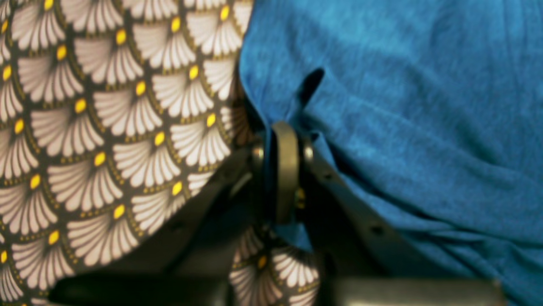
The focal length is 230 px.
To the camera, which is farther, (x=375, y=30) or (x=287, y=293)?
(x=375, y=30)

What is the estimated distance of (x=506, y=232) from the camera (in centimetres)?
13.9

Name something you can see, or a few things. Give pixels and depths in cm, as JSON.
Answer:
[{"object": "patterned cloth", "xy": [106, 140], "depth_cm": 11.3}]

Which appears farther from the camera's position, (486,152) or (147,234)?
(486,152)

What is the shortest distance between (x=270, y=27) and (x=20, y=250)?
16.4 cm

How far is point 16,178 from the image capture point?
103mm

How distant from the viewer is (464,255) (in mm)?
134

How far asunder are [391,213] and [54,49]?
0.193 m

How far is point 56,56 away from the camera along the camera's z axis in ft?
0.364

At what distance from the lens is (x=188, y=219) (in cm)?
6.5

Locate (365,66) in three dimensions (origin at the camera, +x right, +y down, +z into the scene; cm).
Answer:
(5.3, -5.2, 13.7)

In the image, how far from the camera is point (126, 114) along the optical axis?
11.6 centimetres

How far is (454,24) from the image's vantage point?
0.168 meters

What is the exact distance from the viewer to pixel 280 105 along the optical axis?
0.124m

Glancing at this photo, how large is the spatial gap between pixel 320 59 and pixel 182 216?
110mm

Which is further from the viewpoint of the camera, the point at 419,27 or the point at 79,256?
the point at 419,27

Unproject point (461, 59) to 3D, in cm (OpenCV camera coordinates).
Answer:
(13.6, -7.0, 16.8)

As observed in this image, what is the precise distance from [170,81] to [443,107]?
0.542ft
